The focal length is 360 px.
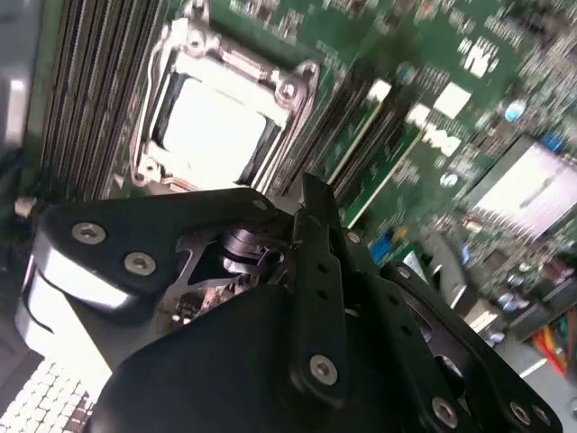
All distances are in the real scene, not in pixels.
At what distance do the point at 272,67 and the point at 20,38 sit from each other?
11.3 centimetres

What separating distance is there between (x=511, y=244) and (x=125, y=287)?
0.717 feet

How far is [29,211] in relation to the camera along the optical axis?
19.8 cm

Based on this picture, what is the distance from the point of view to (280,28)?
15.9cm

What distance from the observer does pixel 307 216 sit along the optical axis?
0.431 ft

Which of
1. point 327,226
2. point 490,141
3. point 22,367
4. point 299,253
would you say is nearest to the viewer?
point 299,253

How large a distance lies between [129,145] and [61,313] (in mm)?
138

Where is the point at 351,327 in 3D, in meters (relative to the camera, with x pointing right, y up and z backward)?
(0.016, -0.029, -0.091)

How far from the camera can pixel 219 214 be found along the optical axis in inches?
4.09

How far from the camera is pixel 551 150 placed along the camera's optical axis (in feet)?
0.580

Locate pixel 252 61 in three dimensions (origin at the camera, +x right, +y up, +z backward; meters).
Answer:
(-0.016, 0.069, -0.163)

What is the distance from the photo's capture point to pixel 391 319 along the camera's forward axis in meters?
0.087

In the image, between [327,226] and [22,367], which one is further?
[22,367]

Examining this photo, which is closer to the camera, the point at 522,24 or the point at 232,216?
the point at 232,216

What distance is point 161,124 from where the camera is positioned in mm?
179

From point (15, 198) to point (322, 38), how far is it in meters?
0.199

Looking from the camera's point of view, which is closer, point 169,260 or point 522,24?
point 169,260

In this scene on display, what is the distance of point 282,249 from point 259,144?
0.080 metres

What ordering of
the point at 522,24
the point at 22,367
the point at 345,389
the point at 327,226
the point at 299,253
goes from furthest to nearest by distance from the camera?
the point at 22,367 → the point at 522,24 → the point at 327,226 → the point at 299,253 → the point at 345,389

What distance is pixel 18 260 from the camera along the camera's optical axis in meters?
0.239

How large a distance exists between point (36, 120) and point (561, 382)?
32.9 cm

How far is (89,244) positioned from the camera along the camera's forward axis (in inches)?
2.83

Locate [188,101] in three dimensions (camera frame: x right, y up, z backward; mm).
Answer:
(-47, 54, -172)
